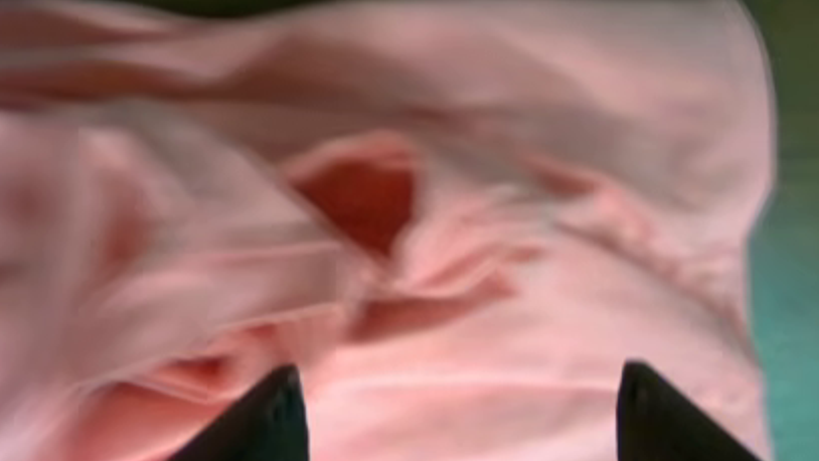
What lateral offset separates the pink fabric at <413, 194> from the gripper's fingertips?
1.4 cm left
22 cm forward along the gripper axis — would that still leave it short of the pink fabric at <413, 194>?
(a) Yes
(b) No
b
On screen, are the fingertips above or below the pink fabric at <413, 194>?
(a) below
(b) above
a
